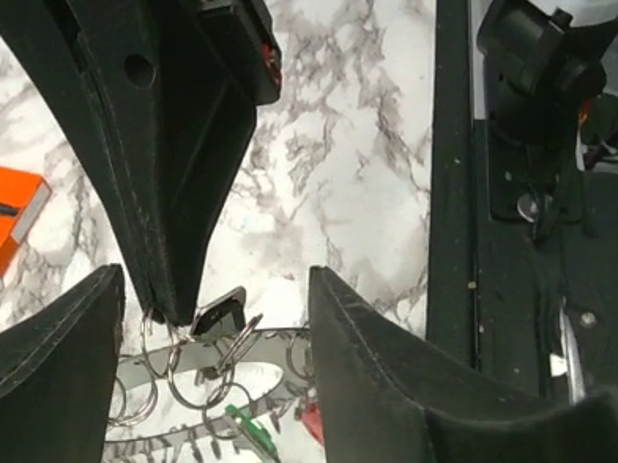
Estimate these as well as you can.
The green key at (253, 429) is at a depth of 0.44 m.
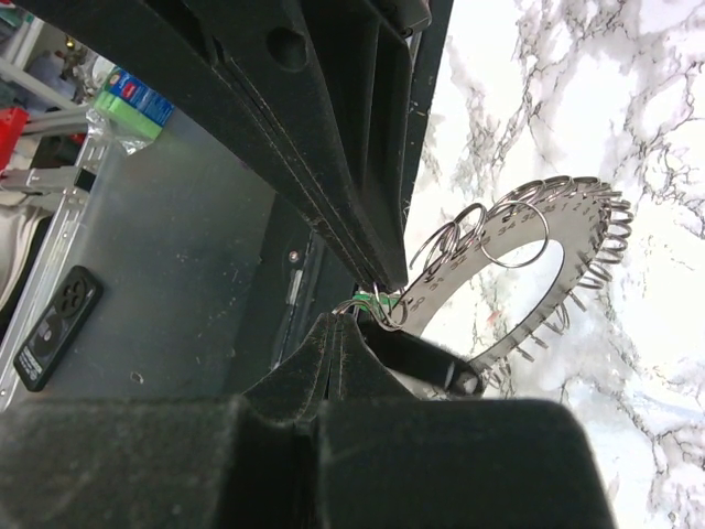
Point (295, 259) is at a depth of 0.45 m.
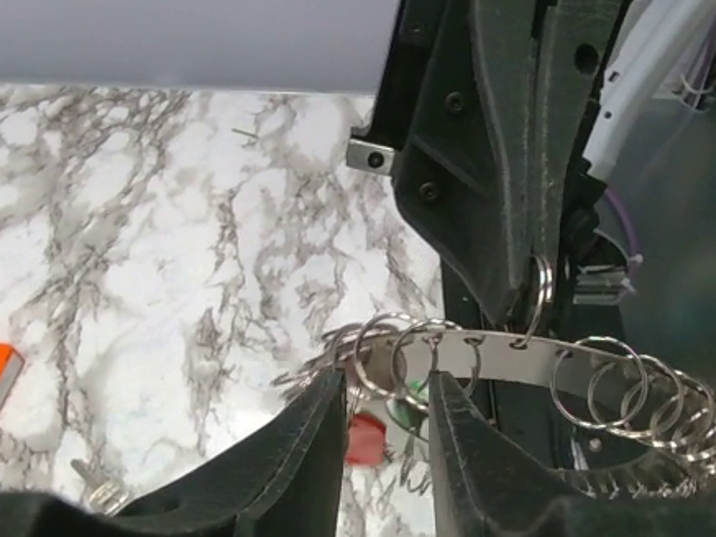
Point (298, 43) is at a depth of 0.76 m.
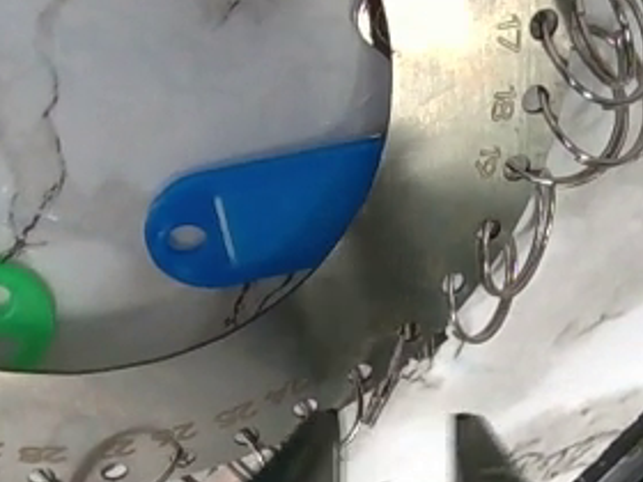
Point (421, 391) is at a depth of 0.18 m.
